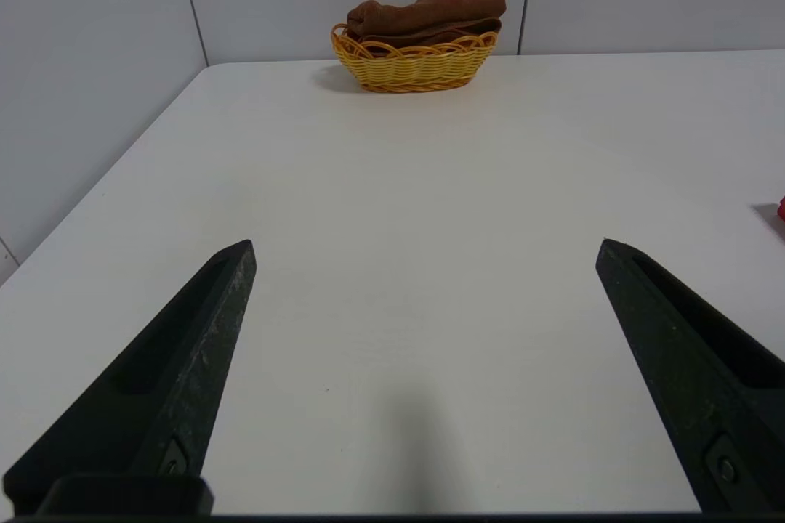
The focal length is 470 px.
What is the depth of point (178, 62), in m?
0.536
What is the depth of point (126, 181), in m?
0.385
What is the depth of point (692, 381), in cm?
8.5
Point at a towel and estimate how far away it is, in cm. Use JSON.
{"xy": [431, 22], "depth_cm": 46.6}
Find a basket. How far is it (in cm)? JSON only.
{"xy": [408, 70], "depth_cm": 47.2}
